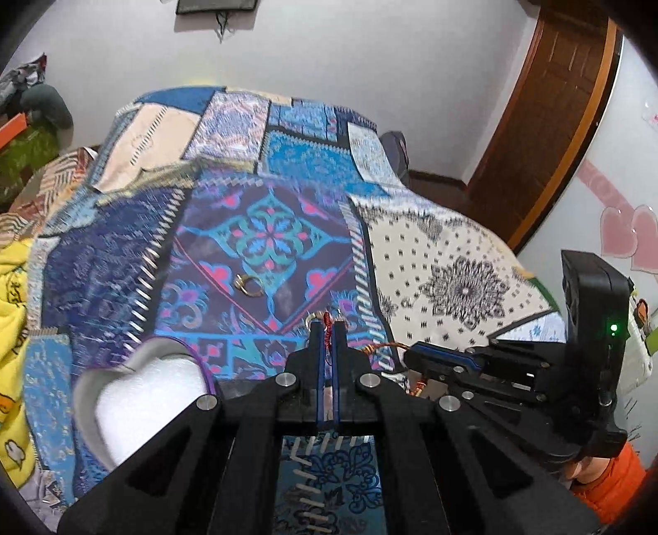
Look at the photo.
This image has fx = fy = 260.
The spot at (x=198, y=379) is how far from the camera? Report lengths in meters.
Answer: about 0.116 m
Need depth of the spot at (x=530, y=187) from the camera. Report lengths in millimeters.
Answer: about 1308 mm
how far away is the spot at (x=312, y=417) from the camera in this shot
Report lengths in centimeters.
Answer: about 6.7 cm
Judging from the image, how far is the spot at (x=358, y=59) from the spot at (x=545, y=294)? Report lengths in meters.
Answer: about 1.446 m
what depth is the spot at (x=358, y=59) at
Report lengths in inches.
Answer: about 41.9 in
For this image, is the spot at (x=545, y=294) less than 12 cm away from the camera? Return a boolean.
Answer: false
